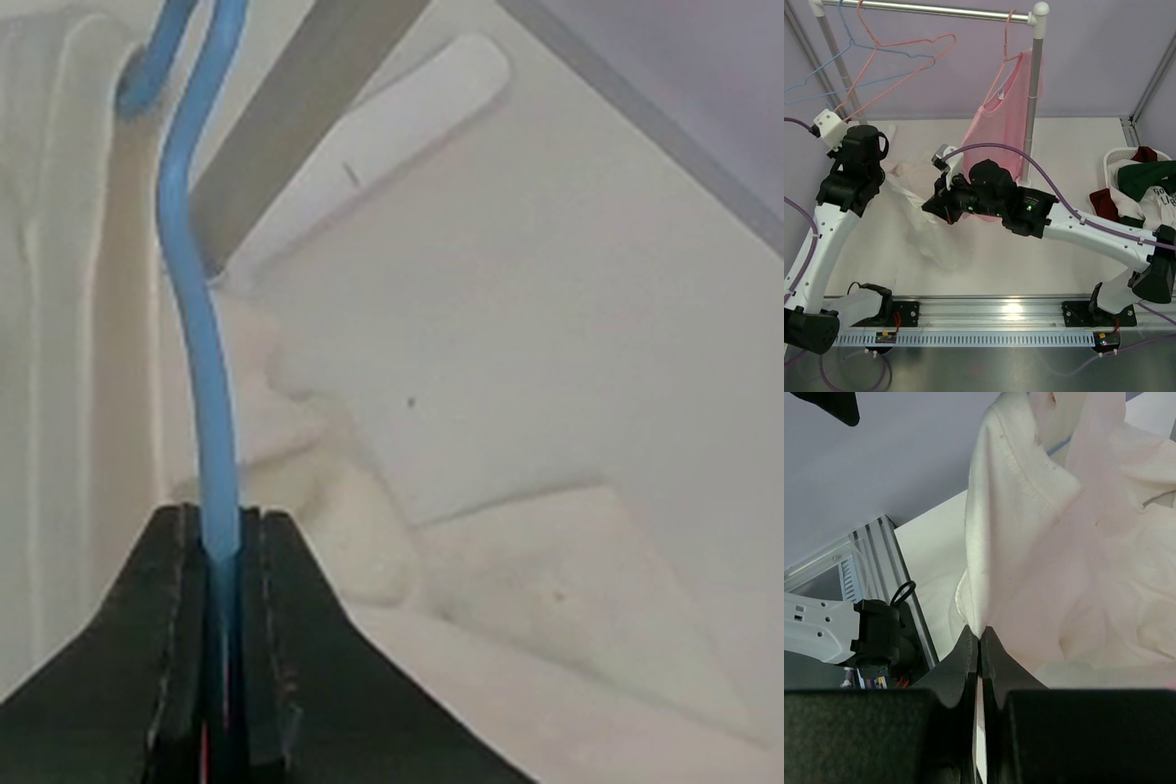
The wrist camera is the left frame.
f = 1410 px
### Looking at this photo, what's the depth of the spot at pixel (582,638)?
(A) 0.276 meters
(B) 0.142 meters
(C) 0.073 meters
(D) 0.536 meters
D

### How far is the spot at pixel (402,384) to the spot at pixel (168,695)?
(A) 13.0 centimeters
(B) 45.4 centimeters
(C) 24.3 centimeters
B

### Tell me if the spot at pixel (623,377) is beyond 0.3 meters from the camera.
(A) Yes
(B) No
A

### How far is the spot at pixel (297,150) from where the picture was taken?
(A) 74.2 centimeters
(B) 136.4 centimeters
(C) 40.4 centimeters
C

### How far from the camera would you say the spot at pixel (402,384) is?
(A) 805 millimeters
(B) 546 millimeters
B

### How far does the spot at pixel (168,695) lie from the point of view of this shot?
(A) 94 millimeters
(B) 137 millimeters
A

